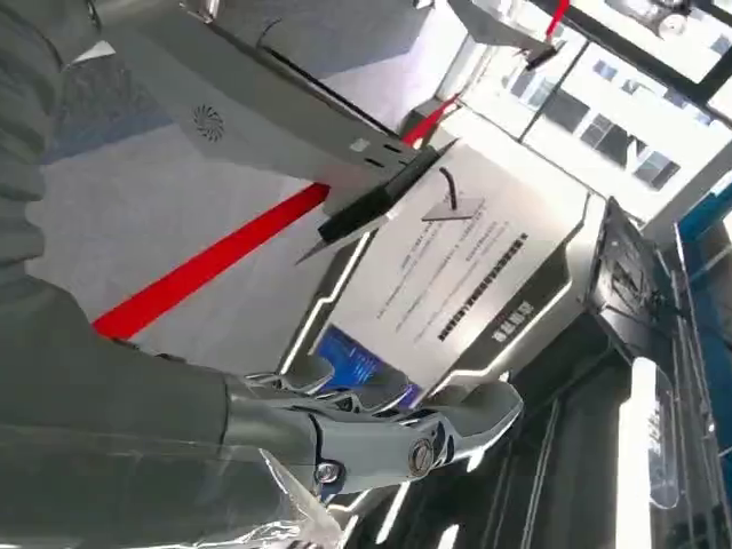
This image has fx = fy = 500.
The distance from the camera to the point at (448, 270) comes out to 5.52 meters.
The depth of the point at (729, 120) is 4.58 meters.
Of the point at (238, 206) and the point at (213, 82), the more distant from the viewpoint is the point at (238, 206).
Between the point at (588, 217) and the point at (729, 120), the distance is 1.52 meters.
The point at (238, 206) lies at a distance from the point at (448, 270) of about 3.08 meters.
